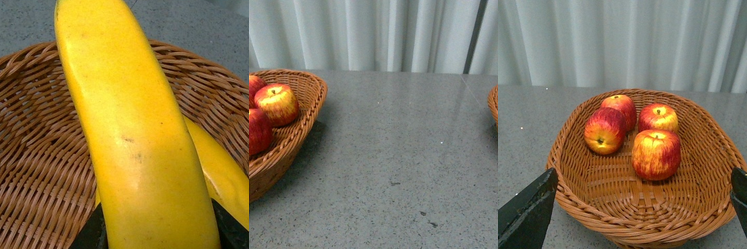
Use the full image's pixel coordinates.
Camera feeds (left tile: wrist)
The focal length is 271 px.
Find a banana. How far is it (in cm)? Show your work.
Pixel: (131, 149)
Edge pixels: (90, 153), (189, 133)
Apparent size = √((189 - 90)² + (153 - 133)²) = 101 px
True size ≈ 3.1 cm
Depth = focal length · true size / apparent size = 271 · 3.1 / 101 = 8.3 cm
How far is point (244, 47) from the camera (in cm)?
33.2
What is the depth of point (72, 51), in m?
0.088
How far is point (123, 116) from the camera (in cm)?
7.9
